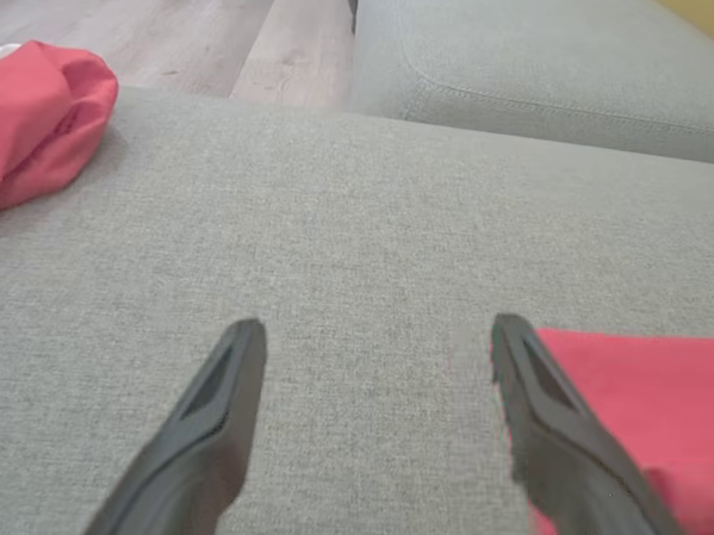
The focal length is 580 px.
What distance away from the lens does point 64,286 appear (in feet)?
0.762

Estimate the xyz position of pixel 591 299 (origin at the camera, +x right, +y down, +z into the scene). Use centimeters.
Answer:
(10.7, 1.5, 26.3)

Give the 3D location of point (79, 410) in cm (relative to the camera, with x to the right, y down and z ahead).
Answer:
(-9.1, 4.7, 19.0)

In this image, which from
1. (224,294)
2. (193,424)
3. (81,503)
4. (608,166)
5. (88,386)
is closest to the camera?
(193,424)

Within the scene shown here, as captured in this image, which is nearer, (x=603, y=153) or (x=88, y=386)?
(x=88, y=386)

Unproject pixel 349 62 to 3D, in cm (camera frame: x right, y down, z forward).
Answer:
(-1.9, -55.4, 159.0)

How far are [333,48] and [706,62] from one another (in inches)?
43.86

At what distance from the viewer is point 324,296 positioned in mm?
244

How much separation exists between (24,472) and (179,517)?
0.435ft

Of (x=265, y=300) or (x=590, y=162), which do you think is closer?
(x=265, y=300)

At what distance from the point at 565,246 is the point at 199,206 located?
184 mm

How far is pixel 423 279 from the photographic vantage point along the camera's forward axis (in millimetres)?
259

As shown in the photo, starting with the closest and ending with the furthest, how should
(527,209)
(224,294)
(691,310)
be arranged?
(224,294) < (691,310) < (527,209)

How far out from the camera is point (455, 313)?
0.800ft

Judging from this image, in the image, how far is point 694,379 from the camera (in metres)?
0.222

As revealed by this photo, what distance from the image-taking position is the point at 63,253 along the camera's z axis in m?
0.248

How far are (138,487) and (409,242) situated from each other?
0.219 meters

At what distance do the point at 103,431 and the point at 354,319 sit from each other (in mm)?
99

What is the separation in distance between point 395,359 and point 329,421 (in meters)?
0.038

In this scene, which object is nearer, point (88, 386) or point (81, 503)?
point (81, 503)

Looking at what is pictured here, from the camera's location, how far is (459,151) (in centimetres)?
38.2

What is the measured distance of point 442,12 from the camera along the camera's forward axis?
0.758 metres

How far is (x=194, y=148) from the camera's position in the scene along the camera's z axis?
336 millimetres
